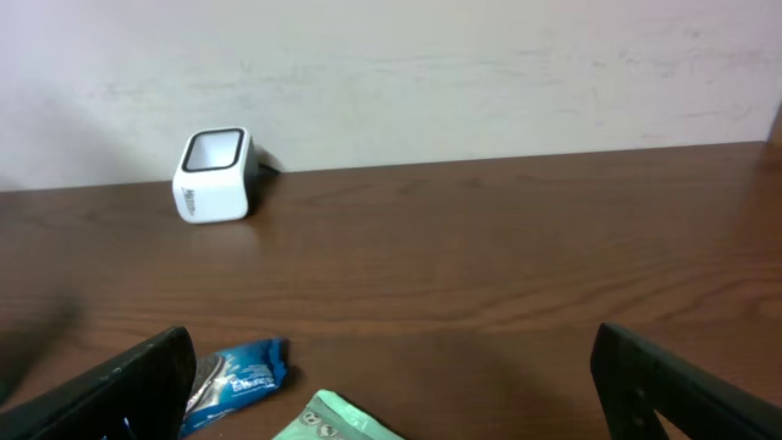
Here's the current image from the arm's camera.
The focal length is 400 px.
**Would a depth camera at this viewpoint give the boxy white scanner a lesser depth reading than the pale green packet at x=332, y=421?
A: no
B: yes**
A

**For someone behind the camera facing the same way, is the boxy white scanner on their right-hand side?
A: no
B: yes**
A

